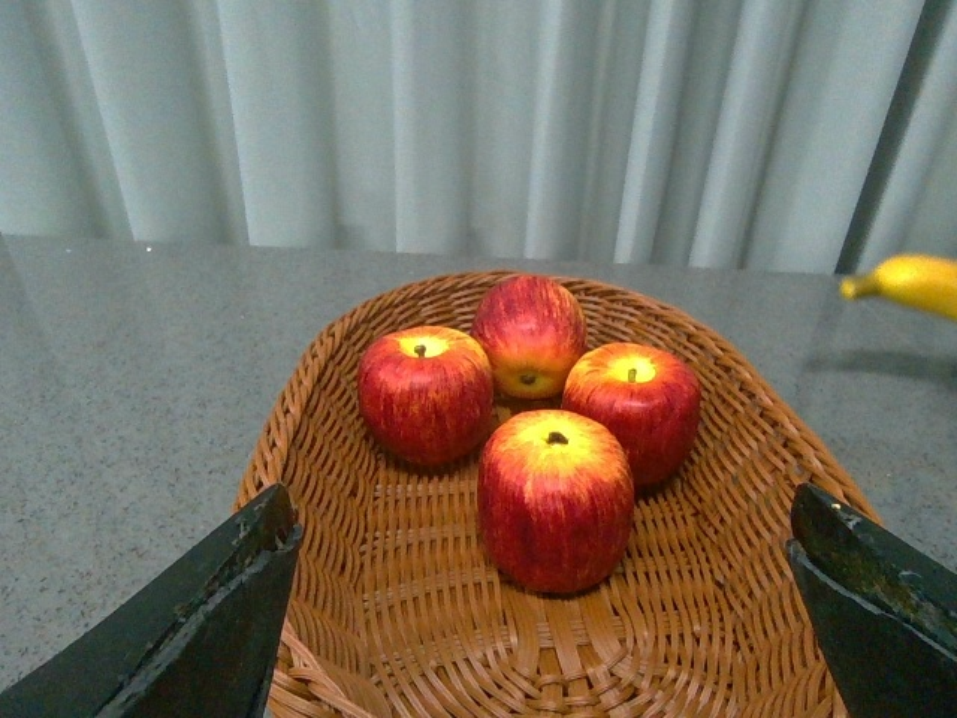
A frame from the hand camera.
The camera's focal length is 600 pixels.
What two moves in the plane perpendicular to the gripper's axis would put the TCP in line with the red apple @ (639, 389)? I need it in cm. 6.7 to the right and 8.0 down
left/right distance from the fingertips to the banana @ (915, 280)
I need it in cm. 28.4 to the right
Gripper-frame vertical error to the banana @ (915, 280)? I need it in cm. 7.7 down
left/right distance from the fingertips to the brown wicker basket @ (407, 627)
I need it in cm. 3.7 to the left
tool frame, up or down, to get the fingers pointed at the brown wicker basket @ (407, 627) down
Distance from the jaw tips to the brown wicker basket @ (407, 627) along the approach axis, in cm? 7.7
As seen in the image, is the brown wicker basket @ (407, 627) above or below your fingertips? below
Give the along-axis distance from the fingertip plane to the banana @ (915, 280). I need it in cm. 29.3
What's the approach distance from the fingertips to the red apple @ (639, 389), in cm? 16.1
